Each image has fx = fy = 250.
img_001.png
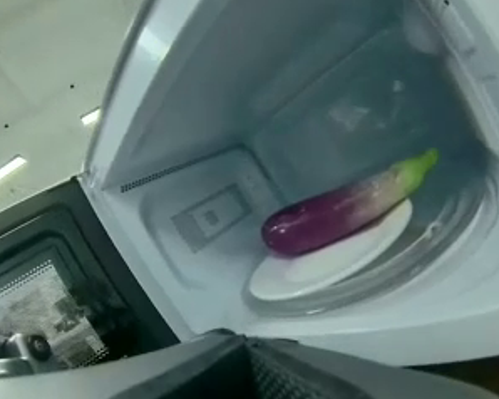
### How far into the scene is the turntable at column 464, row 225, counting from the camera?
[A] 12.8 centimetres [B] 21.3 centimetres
A

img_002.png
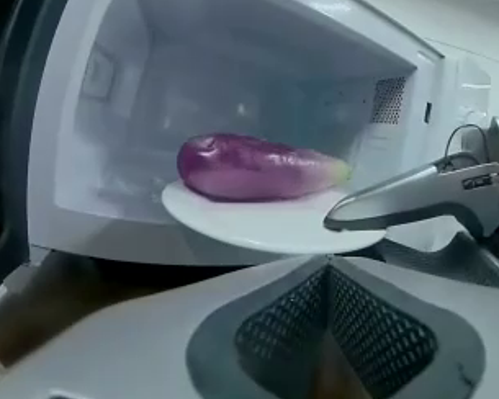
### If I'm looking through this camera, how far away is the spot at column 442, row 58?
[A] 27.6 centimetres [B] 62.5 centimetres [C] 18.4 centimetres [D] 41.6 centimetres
C

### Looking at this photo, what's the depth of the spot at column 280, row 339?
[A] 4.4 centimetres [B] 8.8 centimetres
B

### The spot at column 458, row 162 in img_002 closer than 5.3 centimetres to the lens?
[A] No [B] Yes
A

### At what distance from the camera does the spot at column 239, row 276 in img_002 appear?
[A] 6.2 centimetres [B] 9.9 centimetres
B

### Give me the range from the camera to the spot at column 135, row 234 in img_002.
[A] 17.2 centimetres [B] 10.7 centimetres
A

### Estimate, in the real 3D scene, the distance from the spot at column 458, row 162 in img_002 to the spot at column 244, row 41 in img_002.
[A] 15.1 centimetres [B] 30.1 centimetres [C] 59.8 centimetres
B

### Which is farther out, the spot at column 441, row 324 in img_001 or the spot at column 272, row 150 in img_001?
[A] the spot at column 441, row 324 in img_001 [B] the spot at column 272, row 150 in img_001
B

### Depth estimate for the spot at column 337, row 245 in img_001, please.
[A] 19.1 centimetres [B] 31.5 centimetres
A

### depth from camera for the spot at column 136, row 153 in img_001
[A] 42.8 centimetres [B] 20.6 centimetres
B

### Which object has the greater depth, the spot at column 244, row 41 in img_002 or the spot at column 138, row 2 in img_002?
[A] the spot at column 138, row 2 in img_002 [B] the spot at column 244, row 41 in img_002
B

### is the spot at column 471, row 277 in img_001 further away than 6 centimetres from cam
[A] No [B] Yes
B

